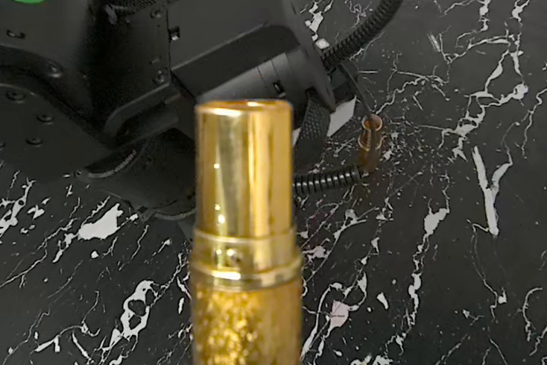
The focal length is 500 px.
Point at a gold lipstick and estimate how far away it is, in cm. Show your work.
Pixel: (242, 250)
Endpoints: (191, 297), (300, 297)
Apparent size = 300 - 191 = 109 px
Actual size: about 1.8 cm
Distance from the camera = focal length * actual size / apparent size = 500 * 1.8 / 109 = 8.3 cm
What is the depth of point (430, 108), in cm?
48.3
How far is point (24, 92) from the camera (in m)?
0.166
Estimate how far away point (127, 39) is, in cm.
21.6
